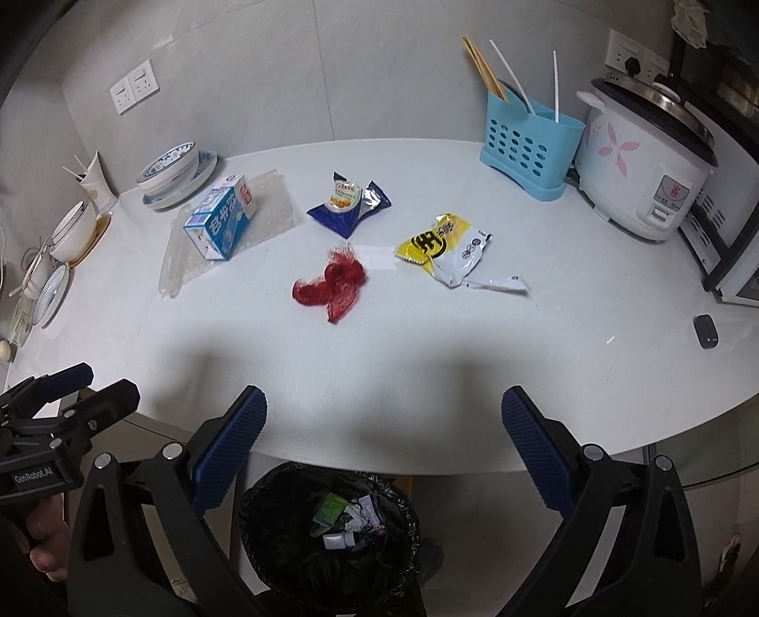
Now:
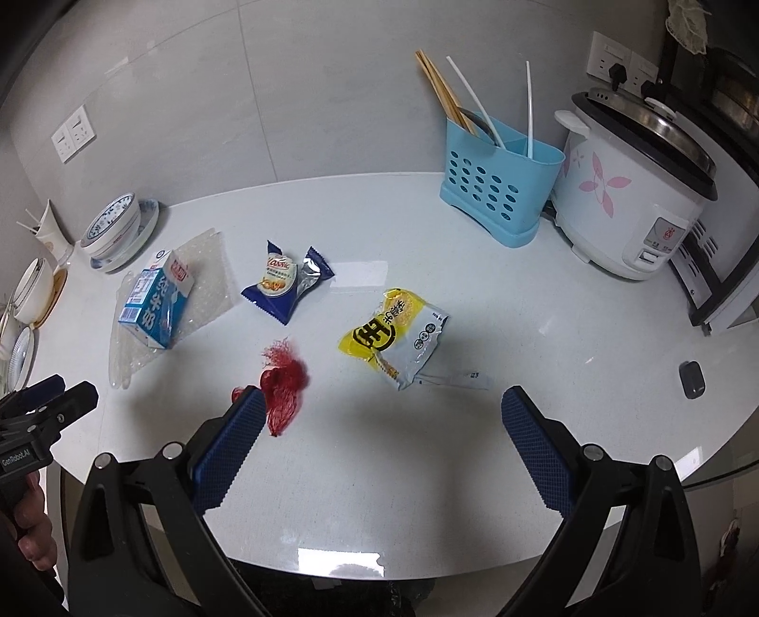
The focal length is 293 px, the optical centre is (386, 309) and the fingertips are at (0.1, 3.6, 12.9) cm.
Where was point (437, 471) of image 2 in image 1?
[482, 363]
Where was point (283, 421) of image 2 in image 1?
[341, 311]
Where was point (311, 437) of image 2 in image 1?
[366, 325]
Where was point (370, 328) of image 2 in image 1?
[426, 237]
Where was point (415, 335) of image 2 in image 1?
[463, 248]
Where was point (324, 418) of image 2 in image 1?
[379, 309]
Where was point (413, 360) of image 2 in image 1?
[461, 267]
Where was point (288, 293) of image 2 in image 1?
[352, 210]
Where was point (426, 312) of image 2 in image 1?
[472, 230]
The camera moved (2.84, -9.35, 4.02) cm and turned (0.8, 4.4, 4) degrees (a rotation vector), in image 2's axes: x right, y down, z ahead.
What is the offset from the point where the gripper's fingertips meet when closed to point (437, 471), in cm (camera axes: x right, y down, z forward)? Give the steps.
In image 1: (482, 363)
Lens distortion: too large to triangulate
Estimated depth ~ 22.1 cm
Right of the camera ~ 4.3 cm
Down from the camera ~ 13.9 cm
Offset = (right, down, depth) - fingertips = (4.3, 13.9, 22.1) - (0.1, 3.6, 12.9) = (4.2, 10.3, 9.2) cm
Between the fingers? no
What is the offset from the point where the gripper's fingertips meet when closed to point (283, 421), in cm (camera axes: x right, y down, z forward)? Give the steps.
In image 1: (341, 311)
Lens distortion: too large to triangulate
Estimated depth ~ 23.9 cm
Right of the camera ~ -9.3 cm
Down from the camera ~ 10.1 cm
Offset = (right, down, depth) - fingertips = (-9.3, 10.1, 23.9) - (0.1, 3.6, 12.9) = (-9.4, 6.5, 11.0) cm
Between the fingers? no
